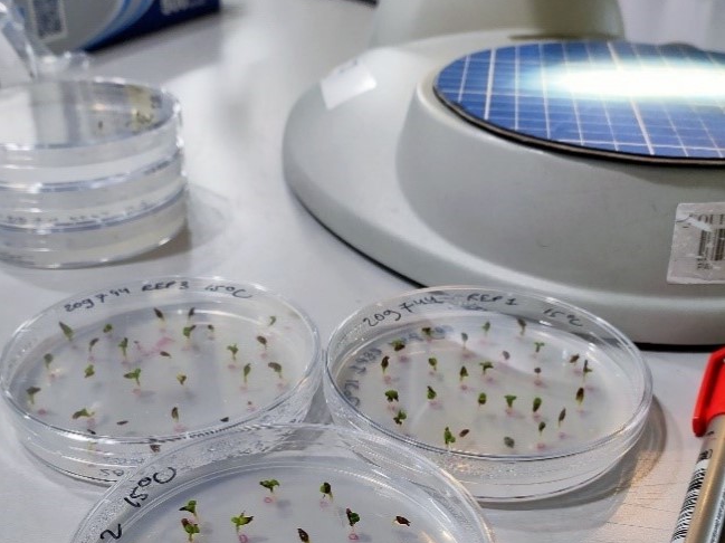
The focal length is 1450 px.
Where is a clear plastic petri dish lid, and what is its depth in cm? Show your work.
Position in the image: (492, 387)
Edges: (326, 355), (646, 416)
Apparent span = sqrt((646 - 326)^2 + (416 - 355)^2) = 326 px
Physical span: about 9.9 cm
Depth = focal length * physical span / apparent span = 1450 * 9.9 / 326 = 44.0 cm
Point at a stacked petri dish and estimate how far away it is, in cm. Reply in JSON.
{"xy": [67, 171], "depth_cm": 50.5}
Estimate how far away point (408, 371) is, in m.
0.450
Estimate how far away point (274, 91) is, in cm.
64.8
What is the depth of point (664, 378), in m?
0.445
